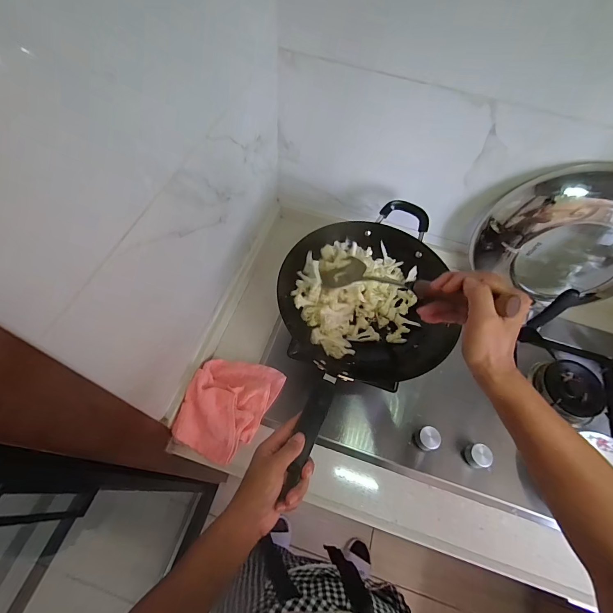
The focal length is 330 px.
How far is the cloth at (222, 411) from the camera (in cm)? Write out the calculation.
Endpoints: (262, 365), (208, 460)
True size: about 19.1 cm
Size in pixels = sqrt((262 - 208)^2 + (460 - 365)^2) = 109 px
Depth = focal length * true size / size in pixels = 330 * 19.1 / 109 = 57.8 cm
